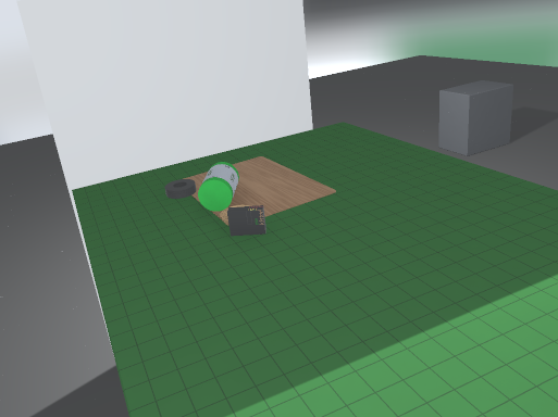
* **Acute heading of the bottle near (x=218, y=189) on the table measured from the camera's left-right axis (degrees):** 87
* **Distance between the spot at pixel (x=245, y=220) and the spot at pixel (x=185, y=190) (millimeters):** 248
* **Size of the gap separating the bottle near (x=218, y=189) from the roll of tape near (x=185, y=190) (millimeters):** 38
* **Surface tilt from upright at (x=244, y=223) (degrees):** 0
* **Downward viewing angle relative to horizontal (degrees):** 25
